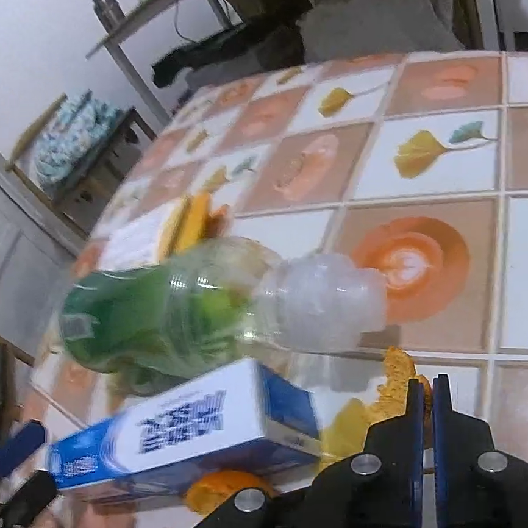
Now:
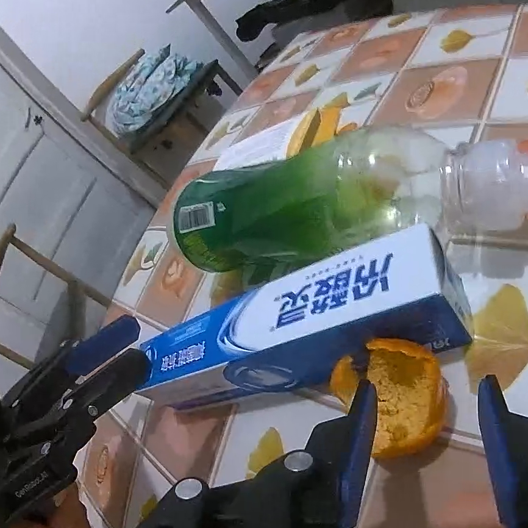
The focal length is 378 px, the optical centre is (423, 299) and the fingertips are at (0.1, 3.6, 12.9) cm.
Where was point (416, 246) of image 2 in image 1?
[242, 384]
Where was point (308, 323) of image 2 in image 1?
[164, 453]
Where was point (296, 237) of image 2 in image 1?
[157, 354]
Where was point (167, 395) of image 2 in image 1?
[81, 494]
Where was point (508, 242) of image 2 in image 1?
[354, 351]
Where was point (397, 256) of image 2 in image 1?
[228, 393]
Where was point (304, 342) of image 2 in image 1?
[165, 468]
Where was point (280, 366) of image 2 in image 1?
[156, 482]
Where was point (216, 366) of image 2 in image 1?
[105, 480]
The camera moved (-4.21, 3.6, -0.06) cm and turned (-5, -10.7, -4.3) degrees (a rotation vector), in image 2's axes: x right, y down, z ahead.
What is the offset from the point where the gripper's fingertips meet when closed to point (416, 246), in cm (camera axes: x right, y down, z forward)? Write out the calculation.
Same point in image 1: (242, 384)
Lens distortion: too large to triangulate
Depth ≈ 14.0 cm
Right of the camera = (x − centre x) × depth ÷ focal length = (416 − 423) × 14.0 ÷ 378 = -0.3 cm
Down from the camera = (y − centre y) × depth ÷ focal length = (246 − 299) × 14.0 ÷ 378 = -2.0 cm
From the fingertips = (right, down, depth) − fingertips = (-0.3, -2.0, 14.0) − (0.1, 3.6, 12.9) = (-0.4, -5.6, 1.1) cm
Between the fingers? no
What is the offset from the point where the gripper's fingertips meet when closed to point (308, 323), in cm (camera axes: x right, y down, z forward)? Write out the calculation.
Same point in image 1: (164, 453)
Lens distortion: too large to triangulate
Depth ≈ 14.3 cm
Right of the camera ≈ -4.5 cm
Down from the camera ≈ 1.0 cm
From the fingertips = (right, down, depth) − fingertips = (-4.5, 1.0, 14.3) − (0.1, 3.6, 12.9) = (-4.6, -2.6, 1.4) cm
Between the fingers? no
